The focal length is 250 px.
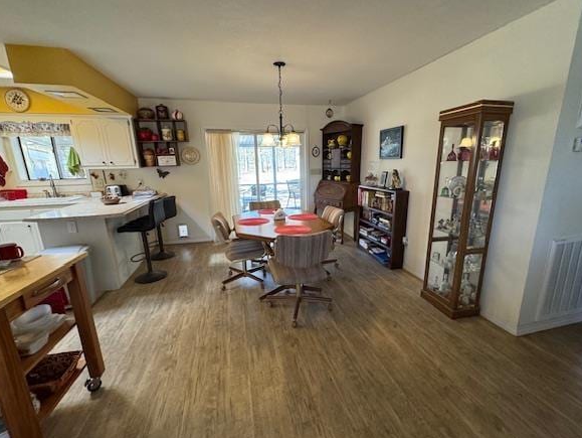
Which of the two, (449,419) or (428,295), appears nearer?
(449,419)

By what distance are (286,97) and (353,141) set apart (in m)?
1.34

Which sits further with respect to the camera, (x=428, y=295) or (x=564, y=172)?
(x=428, y=295)

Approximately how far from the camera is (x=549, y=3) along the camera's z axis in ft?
5.69

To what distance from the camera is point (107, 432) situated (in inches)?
55.0

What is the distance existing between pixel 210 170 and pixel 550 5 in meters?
4.41

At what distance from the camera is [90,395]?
1.64 metres

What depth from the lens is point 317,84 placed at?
139 inches

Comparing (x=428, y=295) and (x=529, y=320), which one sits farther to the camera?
(x=428, y=295)

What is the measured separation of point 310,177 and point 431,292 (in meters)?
3.18

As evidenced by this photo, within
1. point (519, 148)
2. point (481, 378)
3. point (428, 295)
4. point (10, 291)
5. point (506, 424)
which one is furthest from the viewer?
point (428, 295)

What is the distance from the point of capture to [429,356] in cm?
187

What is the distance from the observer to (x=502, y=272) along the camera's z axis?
7.09ft

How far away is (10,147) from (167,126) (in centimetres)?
230

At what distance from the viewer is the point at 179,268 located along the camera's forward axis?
365cm

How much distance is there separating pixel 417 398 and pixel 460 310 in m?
1.13

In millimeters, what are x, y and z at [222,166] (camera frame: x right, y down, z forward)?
(-1303, -994, 4870)

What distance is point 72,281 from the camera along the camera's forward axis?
60.3 inches

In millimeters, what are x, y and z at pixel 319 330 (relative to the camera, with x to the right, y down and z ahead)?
(253, 999, 2223)

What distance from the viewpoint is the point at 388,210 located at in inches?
138

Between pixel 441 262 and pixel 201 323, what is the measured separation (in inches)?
98.3

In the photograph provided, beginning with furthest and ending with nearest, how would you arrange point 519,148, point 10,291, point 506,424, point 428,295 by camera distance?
point 428,295
point 519,148
point 506,424
point 10,291

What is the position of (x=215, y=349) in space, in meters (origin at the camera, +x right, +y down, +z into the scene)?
(-0.61, 1.06, 2.03)
